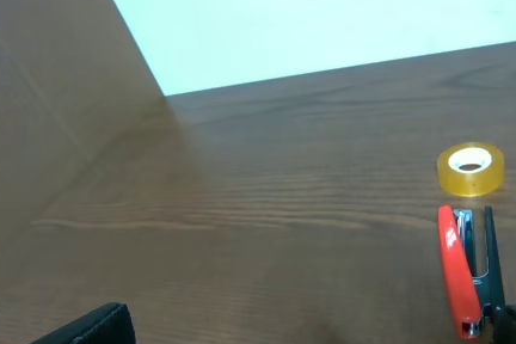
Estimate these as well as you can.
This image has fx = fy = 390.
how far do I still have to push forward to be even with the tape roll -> The tape roll is 24.6 cm ahead.
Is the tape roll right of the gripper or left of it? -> Right, no doubt.
